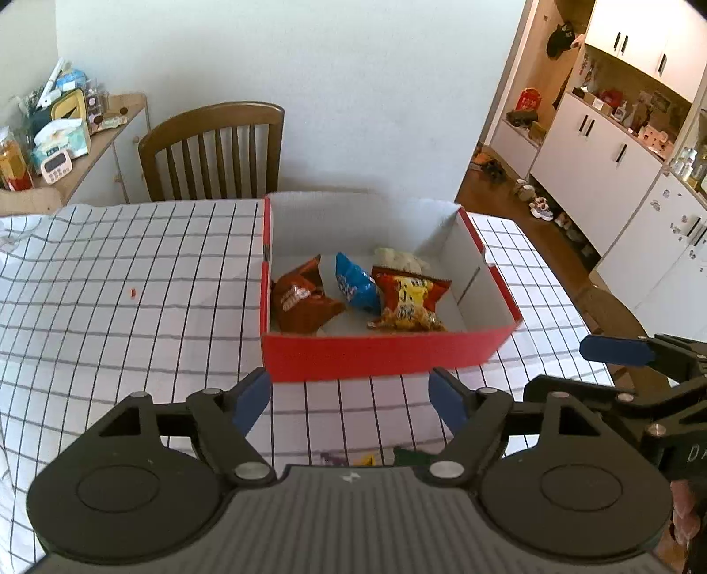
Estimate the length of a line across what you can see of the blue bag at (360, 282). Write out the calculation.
Physical size ≈ 4.1 cm
Edges: (342, 293), (371, 277)
Size in the image = sqrt((371 - 342)^2 + (293 - 277)^2) = 33 px
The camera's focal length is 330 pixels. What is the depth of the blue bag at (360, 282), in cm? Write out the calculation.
Distance = focal length * physical size / size in the image = 330 * 4.1 / 33 = 41.0 cm
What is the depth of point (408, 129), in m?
1.138
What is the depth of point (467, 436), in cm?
7.1
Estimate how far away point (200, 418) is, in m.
0.078
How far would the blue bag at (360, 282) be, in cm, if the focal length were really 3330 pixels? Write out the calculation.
Distance = focal length * physical size / size in the image = 3330 * 4.1 / 33 = 413.7 cm
